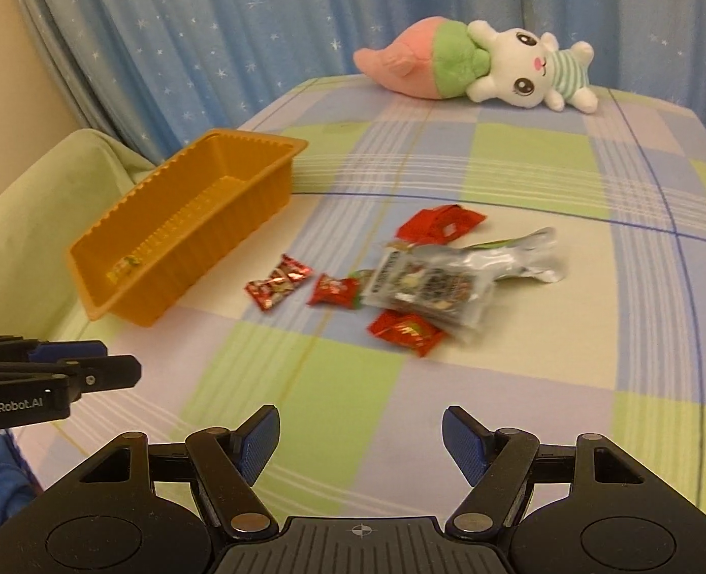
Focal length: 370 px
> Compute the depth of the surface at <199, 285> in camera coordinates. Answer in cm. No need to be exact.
It's roughly 37 centimeters from the lens.
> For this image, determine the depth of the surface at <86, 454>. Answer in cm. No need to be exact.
I'd say 26 centimeters.
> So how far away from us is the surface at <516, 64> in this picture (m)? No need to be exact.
Its depth is about 0.42 meters.
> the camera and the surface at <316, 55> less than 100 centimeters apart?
Yes
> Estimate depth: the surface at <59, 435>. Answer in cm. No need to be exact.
Estimated at 28 centimeters.
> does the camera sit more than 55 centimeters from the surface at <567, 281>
No
